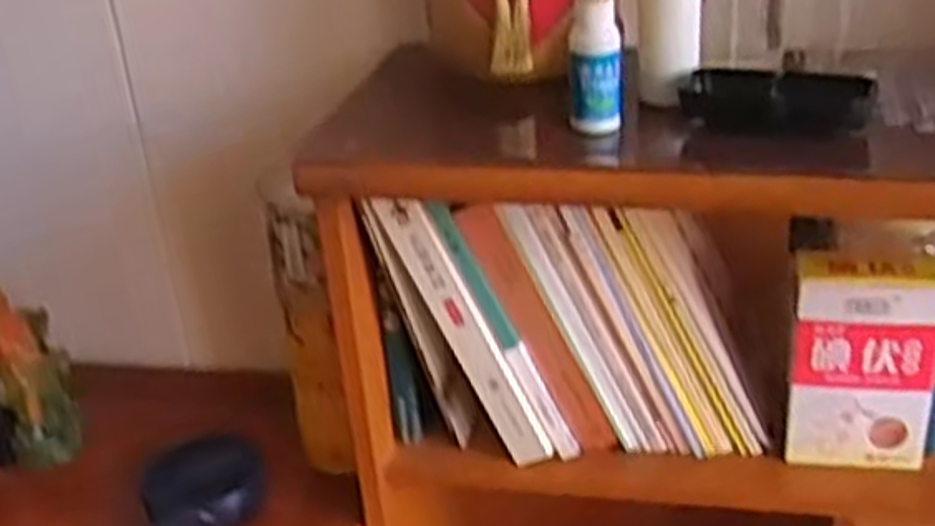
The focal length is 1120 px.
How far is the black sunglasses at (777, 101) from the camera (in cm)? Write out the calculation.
Endpoints: (678, 97), (874, 105)
True span ≈ 11.9 cm
Span in the image = sqrt((874 - 678)^2 + (105 - 97)^2) = 196 px
Depth = focal length * true span / span in the image = 1120 * 11.9 / 196 = 68.0 cm
